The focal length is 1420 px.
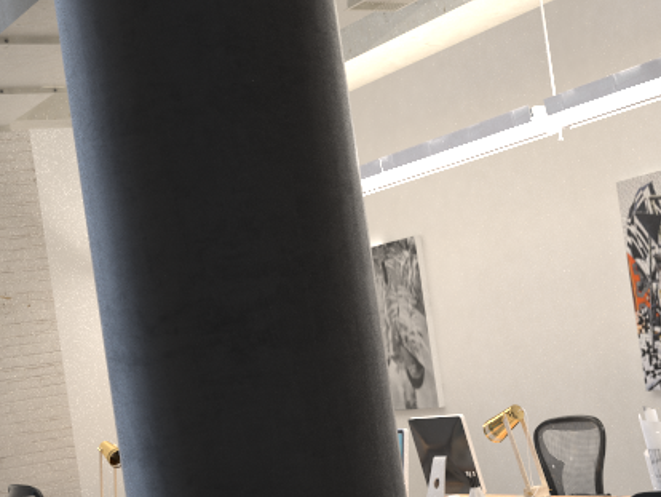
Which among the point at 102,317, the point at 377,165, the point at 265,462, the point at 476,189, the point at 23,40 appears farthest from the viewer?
the point at 476,189

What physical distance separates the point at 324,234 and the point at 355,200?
132 mm

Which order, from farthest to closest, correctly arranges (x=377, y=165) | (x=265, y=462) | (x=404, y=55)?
(x=404, y=55) > (x=377, y=165) > (x=265, y=462)

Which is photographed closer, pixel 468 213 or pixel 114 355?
pixel 114 355

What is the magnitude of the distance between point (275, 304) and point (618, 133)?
5775 mm

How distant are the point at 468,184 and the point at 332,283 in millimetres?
6713

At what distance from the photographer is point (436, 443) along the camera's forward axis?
283 inches

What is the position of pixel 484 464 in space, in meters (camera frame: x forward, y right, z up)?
(9.27, 1.02, -1.43)

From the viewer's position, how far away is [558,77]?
329 inches

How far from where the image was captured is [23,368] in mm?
10041

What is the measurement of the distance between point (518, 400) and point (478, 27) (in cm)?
278

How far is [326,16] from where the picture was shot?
105 inches

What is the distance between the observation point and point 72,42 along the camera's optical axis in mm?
2630

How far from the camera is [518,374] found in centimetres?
889

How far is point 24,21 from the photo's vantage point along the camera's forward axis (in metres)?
5.50

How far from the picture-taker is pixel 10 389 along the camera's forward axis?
32.7ft

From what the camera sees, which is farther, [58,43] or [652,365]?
[652,365]

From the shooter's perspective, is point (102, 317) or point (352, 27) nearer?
point (102, 317)

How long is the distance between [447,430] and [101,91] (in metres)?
4.78

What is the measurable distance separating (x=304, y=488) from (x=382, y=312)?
7.66 m

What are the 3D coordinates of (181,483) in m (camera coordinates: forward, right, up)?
(2.48, -0.26, -0.41)

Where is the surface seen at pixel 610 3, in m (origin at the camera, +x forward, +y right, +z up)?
(7.92, 1.56, 1.36)

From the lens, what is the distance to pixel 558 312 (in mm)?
8506
